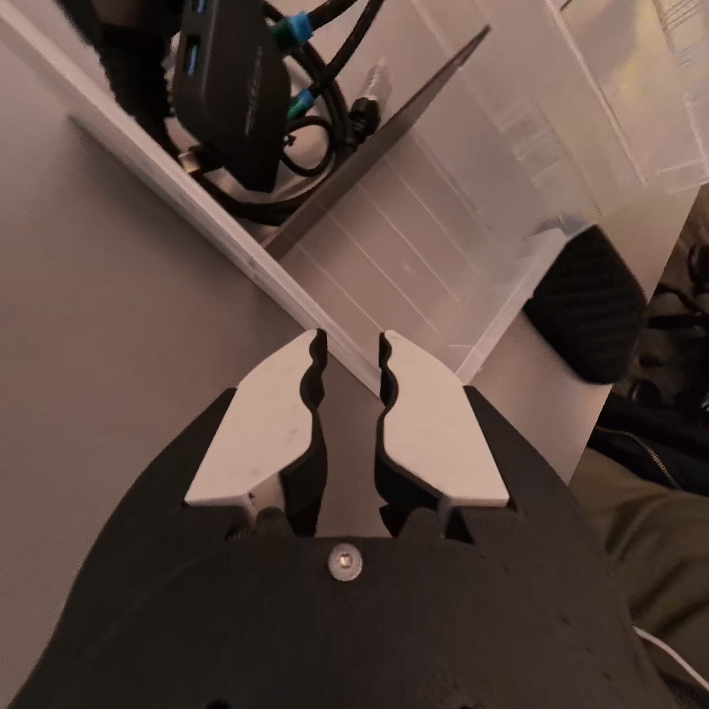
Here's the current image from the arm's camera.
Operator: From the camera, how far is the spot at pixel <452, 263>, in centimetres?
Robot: Maybe 26.1 centimetres.
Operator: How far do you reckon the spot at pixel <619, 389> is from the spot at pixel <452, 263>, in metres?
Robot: I'd say 1.768 metres.
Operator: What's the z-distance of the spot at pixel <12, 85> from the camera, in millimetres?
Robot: Close to 156 millimetres.
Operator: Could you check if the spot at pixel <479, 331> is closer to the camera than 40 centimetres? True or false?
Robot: true
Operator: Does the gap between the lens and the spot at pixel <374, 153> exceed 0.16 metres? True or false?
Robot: true
